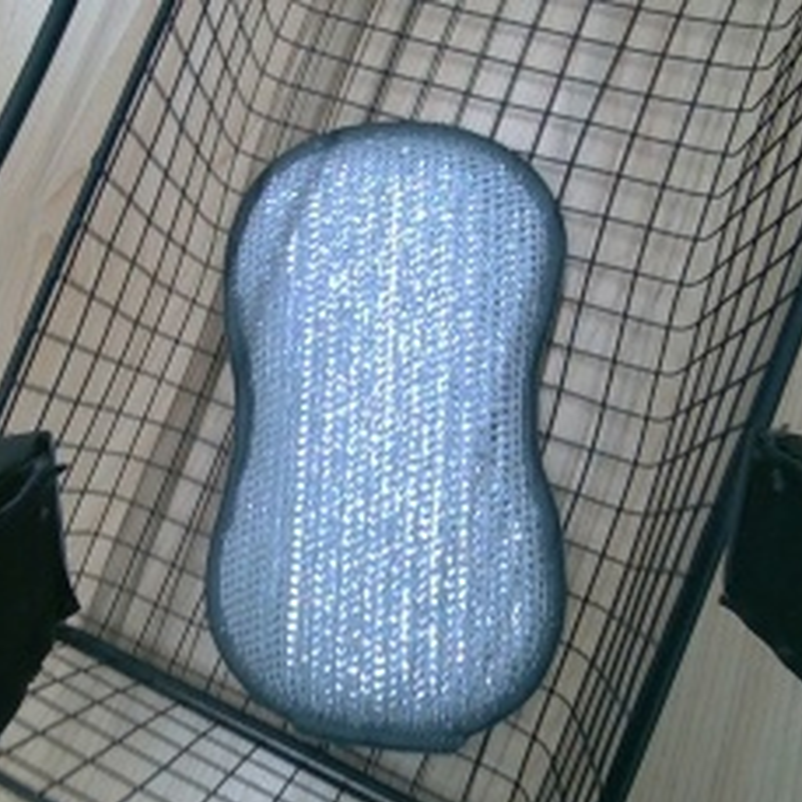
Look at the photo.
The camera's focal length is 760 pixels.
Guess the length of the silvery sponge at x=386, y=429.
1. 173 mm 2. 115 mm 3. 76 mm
1. 173 mm

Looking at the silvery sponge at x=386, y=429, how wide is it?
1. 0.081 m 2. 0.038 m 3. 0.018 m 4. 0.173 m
1. 0.081 m

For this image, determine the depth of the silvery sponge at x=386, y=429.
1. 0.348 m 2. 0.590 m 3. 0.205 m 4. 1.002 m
3. 0.205 m

